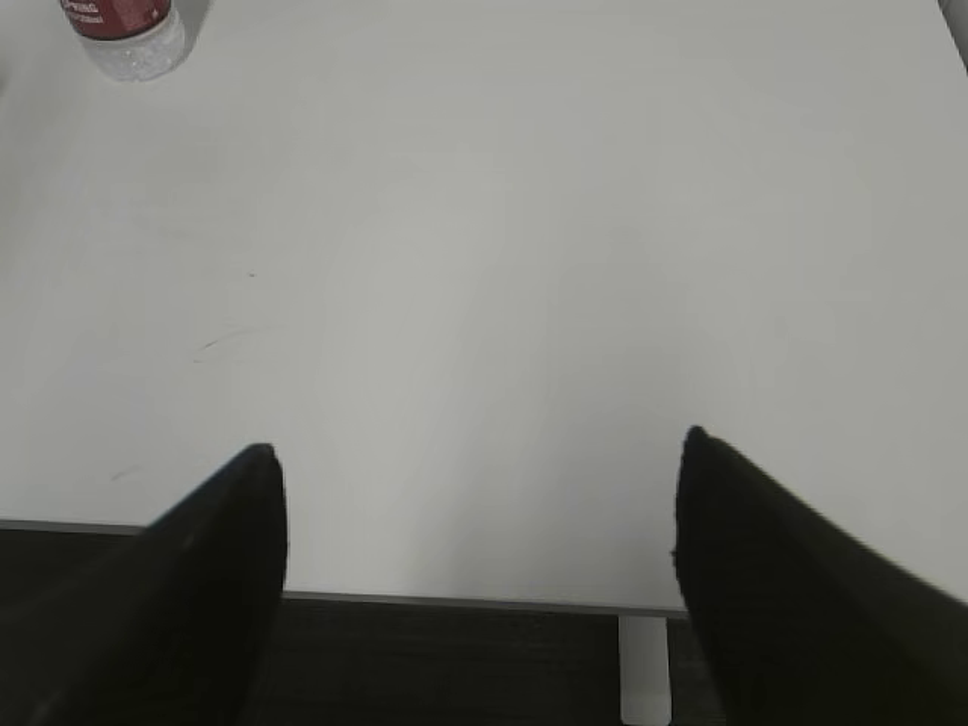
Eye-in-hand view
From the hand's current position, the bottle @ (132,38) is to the left.
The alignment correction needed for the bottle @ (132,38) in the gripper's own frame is 20.1 centimetres left and 5.0 centimetres up.
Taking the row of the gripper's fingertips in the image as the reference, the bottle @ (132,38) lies above it.
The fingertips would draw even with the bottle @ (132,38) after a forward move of 38.8 centimetres.
